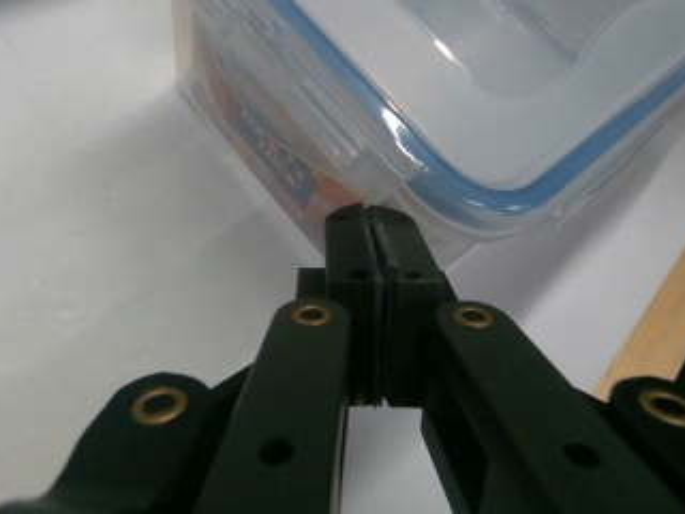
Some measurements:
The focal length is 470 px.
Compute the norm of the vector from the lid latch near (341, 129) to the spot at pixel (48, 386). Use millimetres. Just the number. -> 93
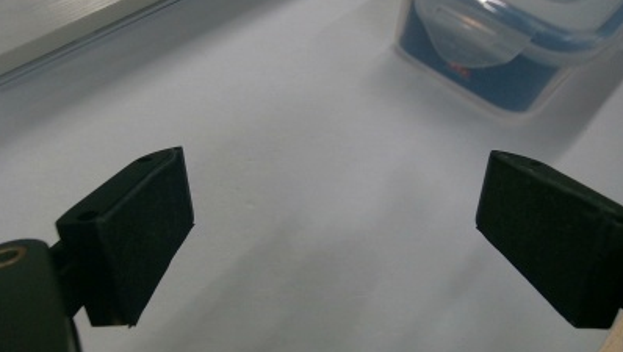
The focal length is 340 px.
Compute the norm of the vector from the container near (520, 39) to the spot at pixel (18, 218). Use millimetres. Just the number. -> 212
